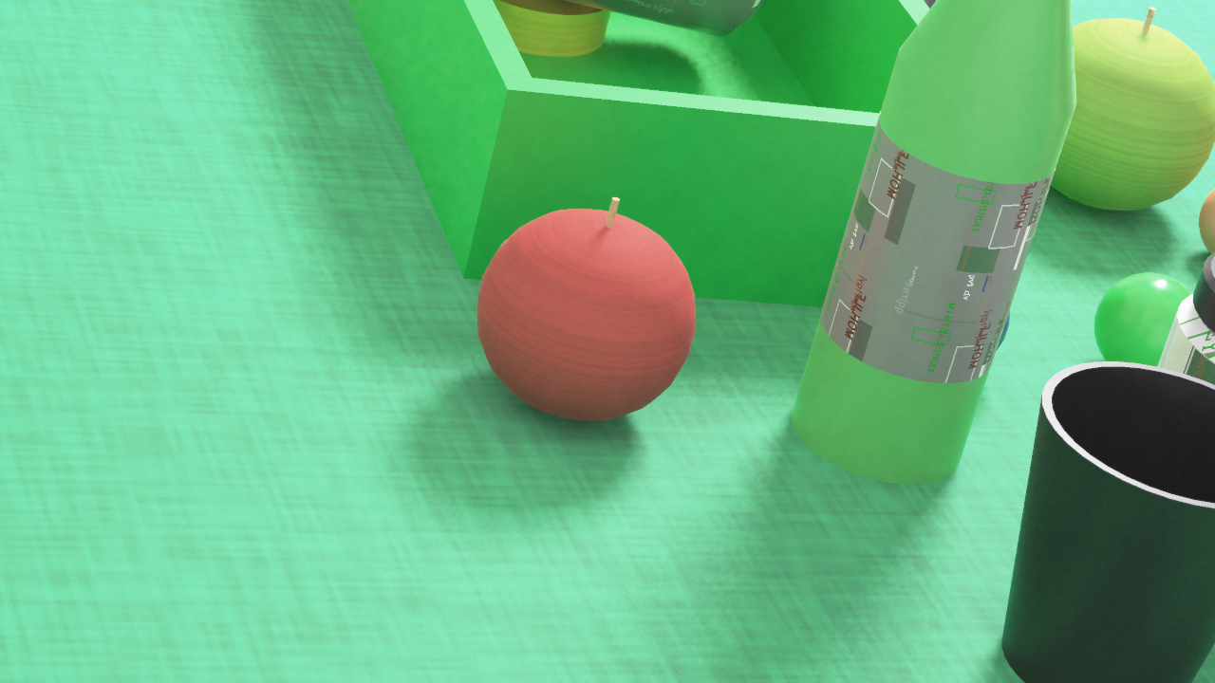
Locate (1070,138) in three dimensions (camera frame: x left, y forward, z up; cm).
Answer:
(-18.4, 127.8, 8.1)

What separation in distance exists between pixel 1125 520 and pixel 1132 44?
1.277ft

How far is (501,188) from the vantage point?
3.675 feet

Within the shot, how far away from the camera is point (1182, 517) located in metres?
0.930

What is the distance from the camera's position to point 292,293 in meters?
1.097

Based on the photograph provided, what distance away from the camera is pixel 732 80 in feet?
4.392

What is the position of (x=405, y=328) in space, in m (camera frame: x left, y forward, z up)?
(0.069, 1.094, 0.004)

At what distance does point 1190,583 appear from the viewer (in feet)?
3.102

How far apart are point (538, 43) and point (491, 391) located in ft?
0.921

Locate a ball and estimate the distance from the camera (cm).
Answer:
(1138, 318), 116.3 cm

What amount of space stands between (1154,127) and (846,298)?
0.260 metres

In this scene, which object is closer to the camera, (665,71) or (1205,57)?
(665,71)

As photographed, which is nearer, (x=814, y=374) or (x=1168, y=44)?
(x=814, y=374)

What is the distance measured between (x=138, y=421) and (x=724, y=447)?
0.199 metres

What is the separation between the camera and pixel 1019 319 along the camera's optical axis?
3.966ft

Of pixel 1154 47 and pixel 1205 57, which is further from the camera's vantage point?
pixel 1205 57

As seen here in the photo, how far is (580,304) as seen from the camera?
40.31 inches

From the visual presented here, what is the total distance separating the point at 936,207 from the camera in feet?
3.376
